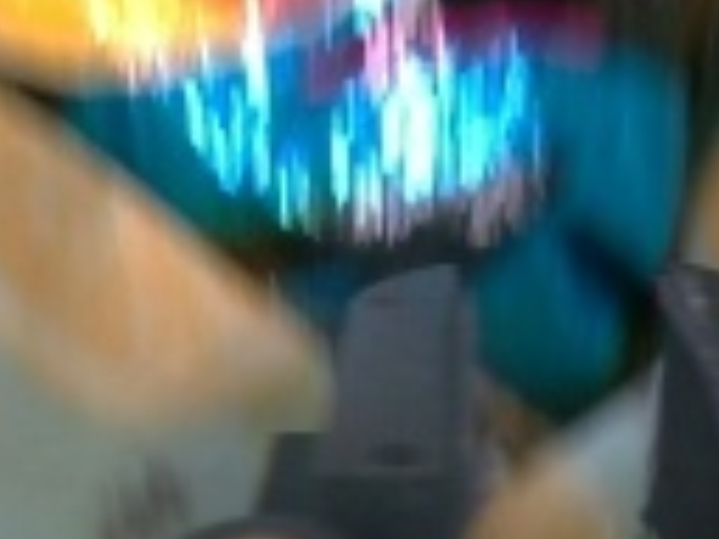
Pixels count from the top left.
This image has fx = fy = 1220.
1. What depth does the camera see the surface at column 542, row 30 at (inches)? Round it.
5 inches
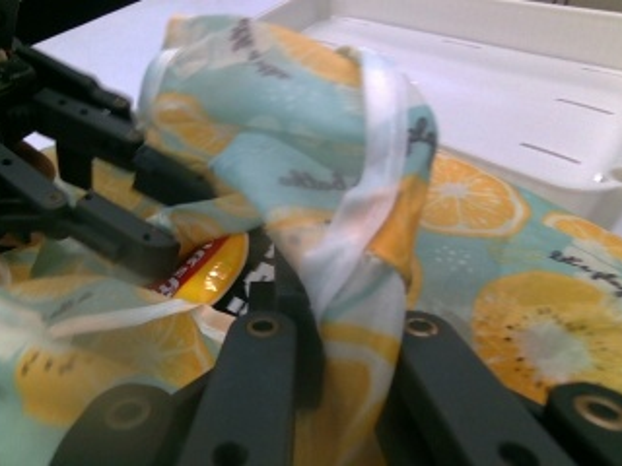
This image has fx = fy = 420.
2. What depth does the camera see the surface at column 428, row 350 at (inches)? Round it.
3 inches
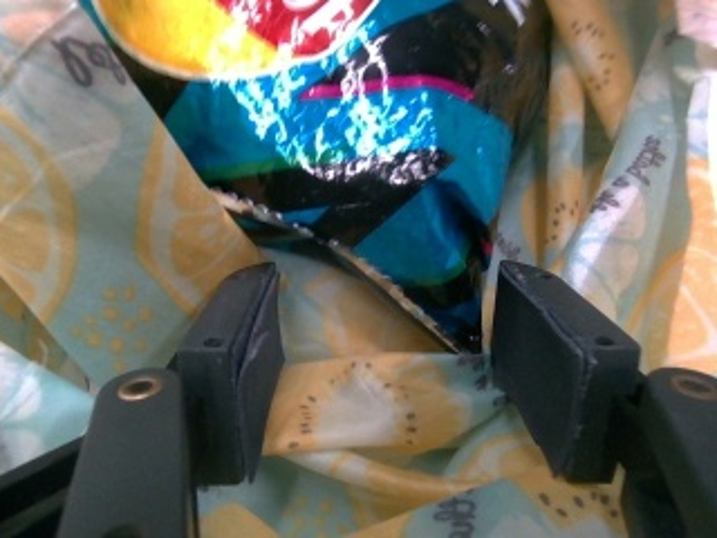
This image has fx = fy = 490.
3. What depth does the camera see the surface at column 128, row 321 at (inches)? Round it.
4 inches
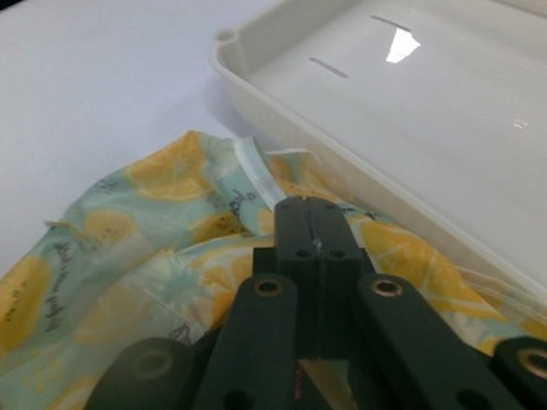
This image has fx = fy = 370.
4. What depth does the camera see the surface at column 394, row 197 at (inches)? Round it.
6 inches
